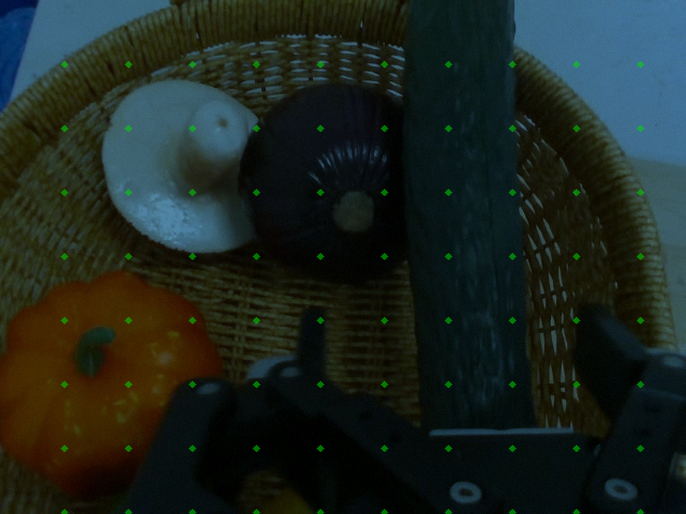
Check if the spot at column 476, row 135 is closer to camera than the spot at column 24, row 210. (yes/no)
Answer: Yes.
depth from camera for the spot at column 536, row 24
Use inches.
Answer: The depth is 15.4 inches.
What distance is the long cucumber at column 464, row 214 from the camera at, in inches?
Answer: Estimated at 8.2 inches.
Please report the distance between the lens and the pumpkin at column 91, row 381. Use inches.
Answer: Approximately 9.0 inches.
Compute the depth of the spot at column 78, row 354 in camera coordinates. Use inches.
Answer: Somewhere near 8.8 inches.
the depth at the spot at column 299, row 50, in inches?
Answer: Looks like 11.8 inches.
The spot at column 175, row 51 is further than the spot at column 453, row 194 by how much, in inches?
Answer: Depth difference is 3.0 inches.
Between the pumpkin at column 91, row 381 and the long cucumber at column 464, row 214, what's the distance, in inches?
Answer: The distance is about 5.6 inches.
